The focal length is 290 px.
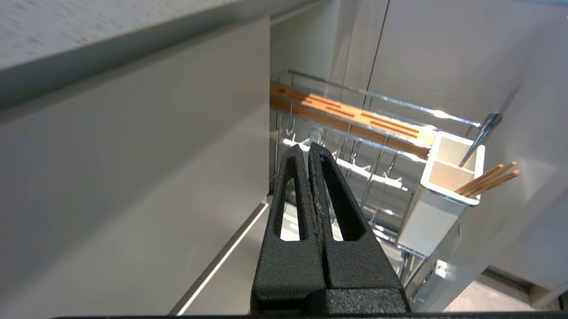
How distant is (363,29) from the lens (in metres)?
0.66

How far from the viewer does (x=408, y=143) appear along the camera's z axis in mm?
523

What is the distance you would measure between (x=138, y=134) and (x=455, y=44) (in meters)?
0.61

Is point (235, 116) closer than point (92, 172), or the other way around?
point (92, 172)

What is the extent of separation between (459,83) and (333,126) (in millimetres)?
290

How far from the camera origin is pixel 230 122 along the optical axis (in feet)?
1.24

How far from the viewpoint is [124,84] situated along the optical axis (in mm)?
225

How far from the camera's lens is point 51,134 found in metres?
0.19

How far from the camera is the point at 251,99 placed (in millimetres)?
408

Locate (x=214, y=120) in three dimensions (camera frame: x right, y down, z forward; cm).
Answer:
(-7.9, -4.9, 34.2)

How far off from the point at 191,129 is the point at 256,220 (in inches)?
11.35

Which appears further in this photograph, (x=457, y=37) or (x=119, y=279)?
(x=457, y=37)

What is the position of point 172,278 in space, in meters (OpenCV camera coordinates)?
(-0.142, 0.153, 0.381)

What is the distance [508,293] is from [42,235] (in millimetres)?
1134

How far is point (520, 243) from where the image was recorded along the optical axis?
30.20 inches

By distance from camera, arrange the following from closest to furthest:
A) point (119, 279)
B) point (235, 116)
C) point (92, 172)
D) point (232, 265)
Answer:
point (92, 172) < point (119, 279) < point (235, 116) < point (232, 265)

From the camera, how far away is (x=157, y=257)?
339 millimetres

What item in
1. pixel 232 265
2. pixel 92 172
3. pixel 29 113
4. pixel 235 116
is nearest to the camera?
pixel 29 113

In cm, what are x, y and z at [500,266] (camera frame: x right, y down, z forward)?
(64.2, 30.5, 84.2)

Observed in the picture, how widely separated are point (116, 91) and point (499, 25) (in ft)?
2.10

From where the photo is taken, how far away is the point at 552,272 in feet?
2.51

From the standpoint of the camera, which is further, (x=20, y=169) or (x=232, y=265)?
(x=232, y=265)

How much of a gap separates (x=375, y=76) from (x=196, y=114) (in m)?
0.53
